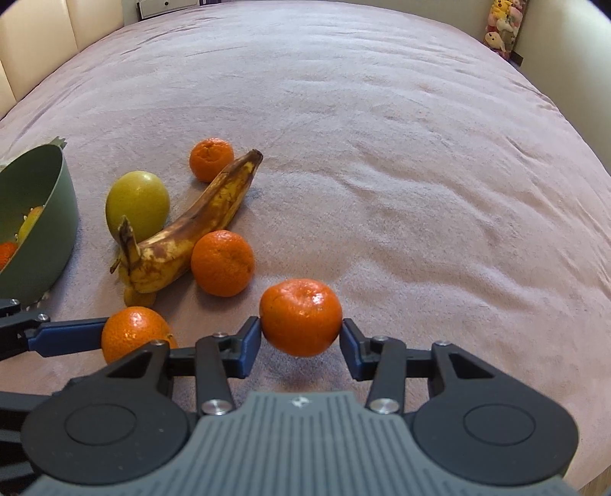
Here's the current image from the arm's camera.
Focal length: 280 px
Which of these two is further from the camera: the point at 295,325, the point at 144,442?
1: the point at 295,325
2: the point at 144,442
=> 1
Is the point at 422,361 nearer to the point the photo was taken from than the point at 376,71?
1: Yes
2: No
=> 1
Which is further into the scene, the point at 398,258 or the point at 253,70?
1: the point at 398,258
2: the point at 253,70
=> 2
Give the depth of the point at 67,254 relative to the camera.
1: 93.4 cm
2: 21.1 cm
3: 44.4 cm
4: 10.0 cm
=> 2
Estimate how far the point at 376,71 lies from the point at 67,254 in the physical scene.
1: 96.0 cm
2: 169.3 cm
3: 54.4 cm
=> 3
